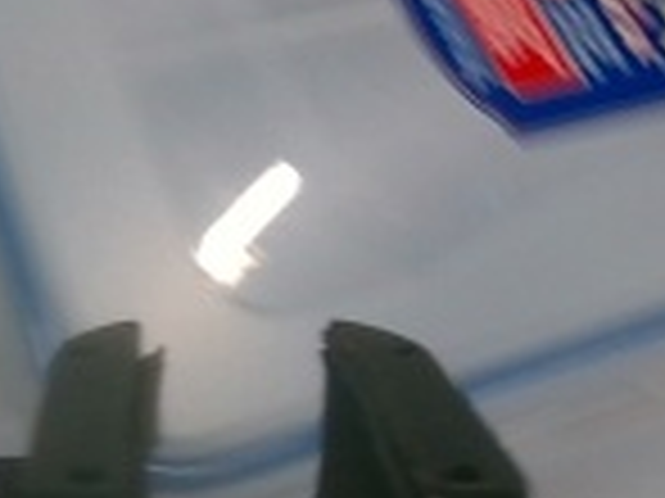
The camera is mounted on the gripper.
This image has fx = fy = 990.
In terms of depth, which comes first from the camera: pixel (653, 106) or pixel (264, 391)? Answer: pixel (264, 391)
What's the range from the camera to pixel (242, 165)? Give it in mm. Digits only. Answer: 171
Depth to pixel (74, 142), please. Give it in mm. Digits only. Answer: 164
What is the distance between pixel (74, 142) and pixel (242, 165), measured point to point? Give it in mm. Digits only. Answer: 29
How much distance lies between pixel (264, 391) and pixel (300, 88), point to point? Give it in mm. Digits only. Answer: 62
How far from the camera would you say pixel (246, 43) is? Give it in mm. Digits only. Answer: 184
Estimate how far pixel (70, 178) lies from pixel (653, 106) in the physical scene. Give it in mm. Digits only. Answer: 109
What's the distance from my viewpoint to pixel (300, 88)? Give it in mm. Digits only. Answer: 182
